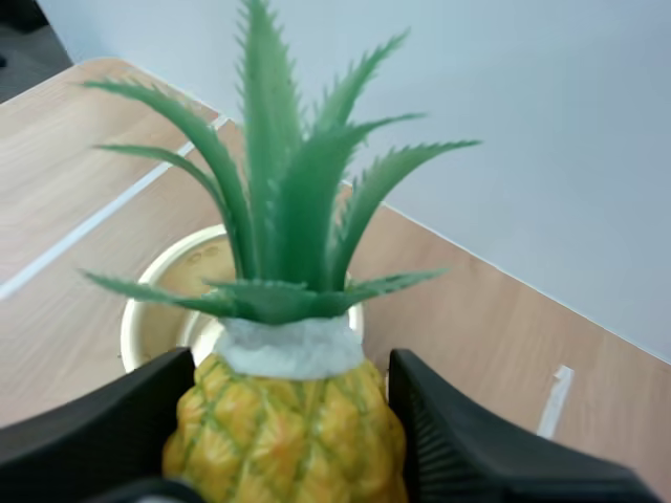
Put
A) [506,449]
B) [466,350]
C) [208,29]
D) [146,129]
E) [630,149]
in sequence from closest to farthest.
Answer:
[506,449] → [630,149] → [466,350] → [208,29] → [146,129]

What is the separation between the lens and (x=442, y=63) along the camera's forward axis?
0.296 meters

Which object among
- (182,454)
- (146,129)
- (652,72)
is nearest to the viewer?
(182,454)

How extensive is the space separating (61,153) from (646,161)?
540mm

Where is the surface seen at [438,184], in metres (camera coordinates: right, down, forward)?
(0.095, -0.066, 0.386)

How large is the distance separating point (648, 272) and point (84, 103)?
61.1 centimetres

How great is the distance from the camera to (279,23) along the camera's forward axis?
36.9 cm

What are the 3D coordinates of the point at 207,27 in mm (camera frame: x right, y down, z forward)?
(-142, -245, 436)

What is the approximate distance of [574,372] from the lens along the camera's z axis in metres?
0.353

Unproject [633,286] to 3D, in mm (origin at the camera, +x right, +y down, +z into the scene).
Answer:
(239, 26, 327)

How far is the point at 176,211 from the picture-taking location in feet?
1.364

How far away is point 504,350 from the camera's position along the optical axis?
14.16 inches

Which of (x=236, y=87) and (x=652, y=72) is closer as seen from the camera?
(x=652, y=72)

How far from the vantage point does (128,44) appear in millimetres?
558

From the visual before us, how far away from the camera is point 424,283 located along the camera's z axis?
0.390m

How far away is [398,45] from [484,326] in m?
0.249

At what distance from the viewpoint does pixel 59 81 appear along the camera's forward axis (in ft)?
1.678

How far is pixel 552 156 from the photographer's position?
0.294m

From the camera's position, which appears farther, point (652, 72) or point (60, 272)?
point (60, 272)

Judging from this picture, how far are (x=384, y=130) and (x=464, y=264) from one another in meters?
0.153

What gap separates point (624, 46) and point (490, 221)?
0.581ft

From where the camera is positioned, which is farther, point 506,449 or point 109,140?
point 109,140

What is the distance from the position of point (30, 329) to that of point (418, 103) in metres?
0.377
